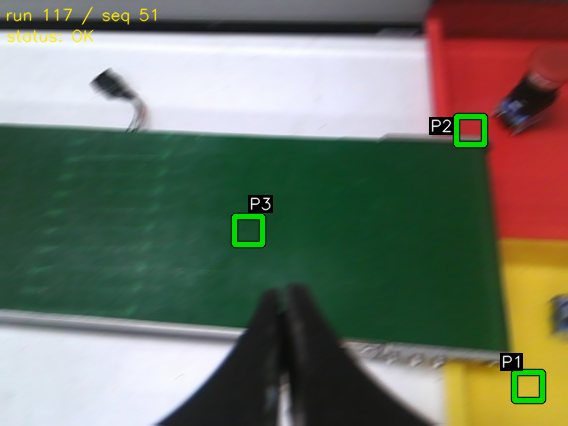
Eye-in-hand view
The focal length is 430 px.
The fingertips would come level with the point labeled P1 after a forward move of 6 in.
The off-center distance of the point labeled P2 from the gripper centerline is 7 in to the right.
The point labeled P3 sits 8 in from the gripper's fingertips.
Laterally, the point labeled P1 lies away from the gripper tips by 7 in to the right.
